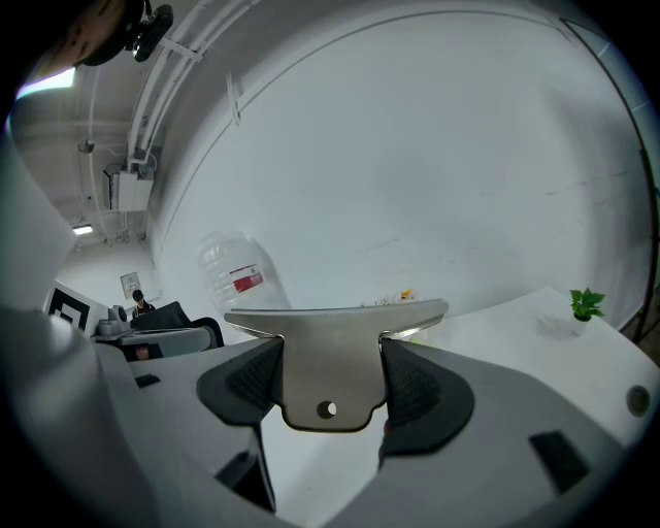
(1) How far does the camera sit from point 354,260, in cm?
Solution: Approximately 60.0 cm.
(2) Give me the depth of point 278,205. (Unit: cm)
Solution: Approximately 69.2 cm.
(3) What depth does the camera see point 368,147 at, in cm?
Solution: Approximately 48.5 cm.
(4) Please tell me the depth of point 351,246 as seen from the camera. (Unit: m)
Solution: Approximately 0.594 m.
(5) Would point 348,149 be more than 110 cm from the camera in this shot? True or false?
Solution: False.
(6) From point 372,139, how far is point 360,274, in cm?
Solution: Approximately 51.5 cm.
